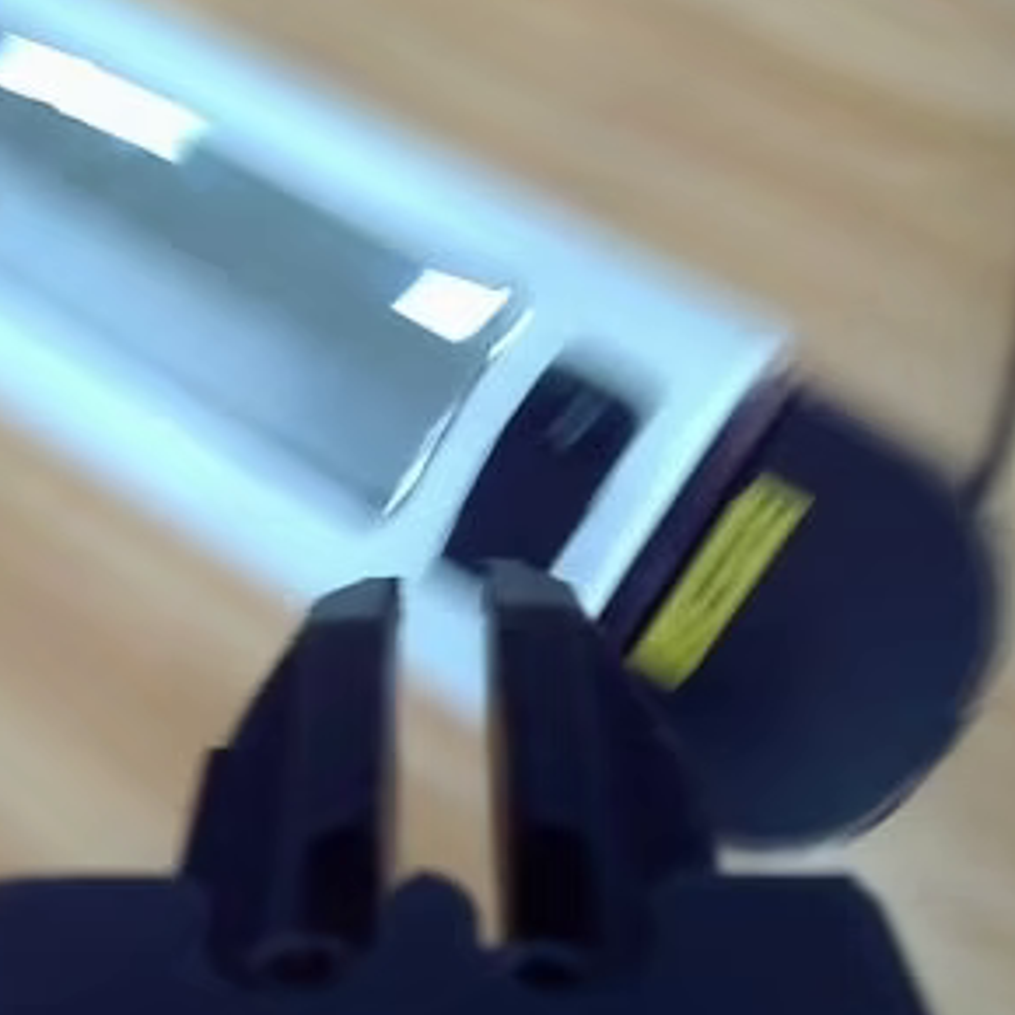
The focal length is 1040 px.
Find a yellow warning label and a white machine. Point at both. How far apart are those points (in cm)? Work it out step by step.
Yellow warning label: pixel (764, 512), depth ≈ 22.9 cm
White machine: pixel (337, 348), depth ≈ 19.2 cm
Gap in the image plane ≈ 9.5 cm
Depth gap = 22.9 − 19.2 = 3.7 cm
Distance = √(gap in the image plane² + depth gap²) = √(9.5² + 3.7²) = 10.2 cm
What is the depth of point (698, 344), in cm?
19.1
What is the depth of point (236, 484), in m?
0.206
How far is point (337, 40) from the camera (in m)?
0.437
